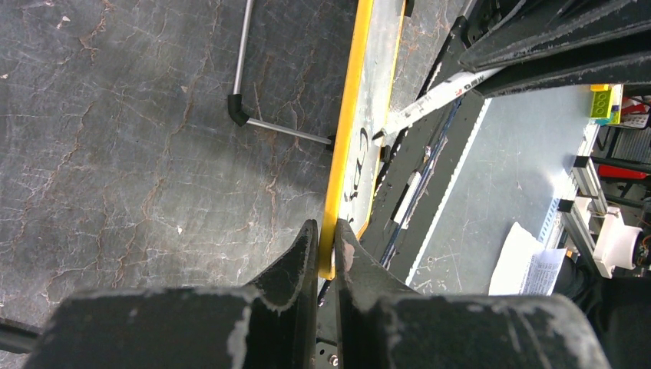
Q: What depth does the camera see point [490, 178] at? In centimetres, please.
A: Roughly 52.4 centimeters.
Q: Q: distance between point [198, 240] and point [42, 307]? In centimetres, please.
A: Roughly 10.1 centimeters.
Q: How much distance lies between point [349, 197] and point [520, 240], point to point? In centimetres, please.
A: Roughly 58.1 centimeters.
Q: Which object has the greater depth, point [219, 224] or point [520, 240]?
A: Point [520, 240].
Q: How far into the scene is point [612, 98], counting from the camera? In centimetres, please.
A: Roughly 74.6 centimeters.
Q: How much distance separates the camera from point [349, 197]? In centimetres, please.
A: Roughly 15.7 centimeters.
